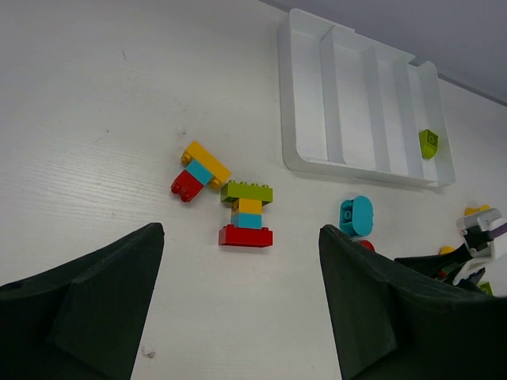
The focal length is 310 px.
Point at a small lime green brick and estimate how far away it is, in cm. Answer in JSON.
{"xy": [428, 138], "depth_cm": 57.9}
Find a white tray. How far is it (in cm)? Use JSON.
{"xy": [354, 126], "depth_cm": 54.0}
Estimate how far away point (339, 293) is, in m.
0.113
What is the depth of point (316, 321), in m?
0.424
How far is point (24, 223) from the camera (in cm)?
32.3
